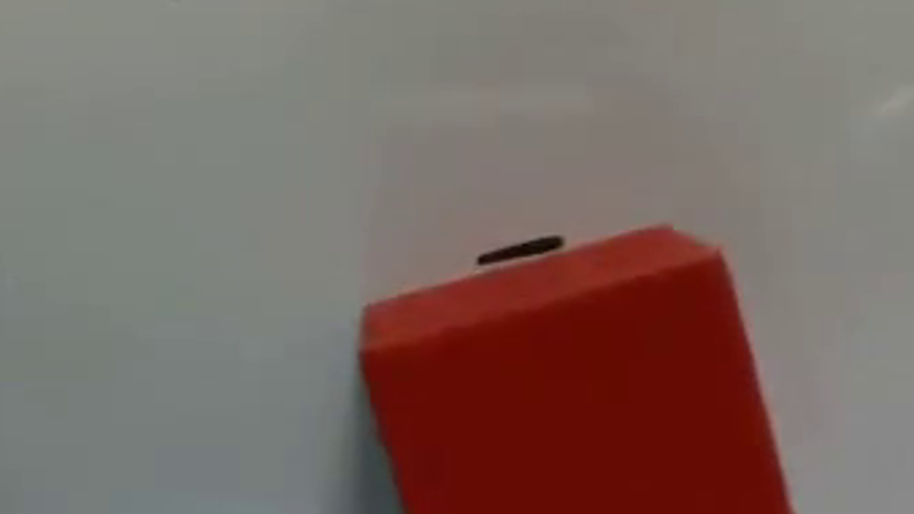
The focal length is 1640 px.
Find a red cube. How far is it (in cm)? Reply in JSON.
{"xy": [571, 415], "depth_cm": 21.4}
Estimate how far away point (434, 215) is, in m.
0.262
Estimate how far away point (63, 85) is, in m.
0.259
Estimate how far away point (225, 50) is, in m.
0.258
